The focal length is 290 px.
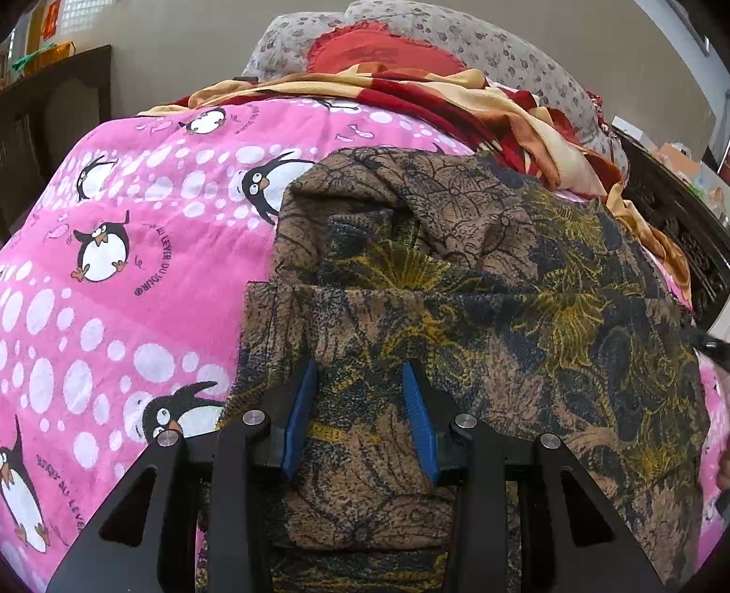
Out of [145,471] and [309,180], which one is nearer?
[145,471]

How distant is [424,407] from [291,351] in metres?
0.051

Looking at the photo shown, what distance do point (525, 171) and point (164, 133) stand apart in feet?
1.003

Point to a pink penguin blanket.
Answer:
(102,254)

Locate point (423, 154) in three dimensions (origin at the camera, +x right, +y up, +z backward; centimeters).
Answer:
(3.7, 8.9, -16.4)

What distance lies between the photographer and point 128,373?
84mm

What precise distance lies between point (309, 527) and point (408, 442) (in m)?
0.046

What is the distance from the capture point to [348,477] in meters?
0.083

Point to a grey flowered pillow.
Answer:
(480,41)

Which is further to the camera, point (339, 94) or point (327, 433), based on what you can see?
point (339, 94)

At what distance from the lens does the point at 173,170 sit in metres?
0.147

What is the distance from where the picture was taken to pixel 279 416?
0.253 feet

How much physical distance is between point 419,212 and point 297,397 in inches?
4.07

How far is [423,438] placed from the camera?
7.9cm

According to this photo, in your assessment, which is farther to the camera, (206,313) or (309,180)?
(309,180)

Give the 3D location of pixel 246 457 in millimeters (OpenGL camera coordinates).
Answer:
(-29, -40, -59)

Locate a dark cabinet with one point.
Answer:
[46,112]

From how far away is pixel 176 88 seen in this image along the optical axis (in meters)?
0.800

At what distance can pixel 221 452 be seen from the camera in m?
0.059

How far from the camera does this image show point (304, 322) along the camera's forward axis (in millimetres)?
108
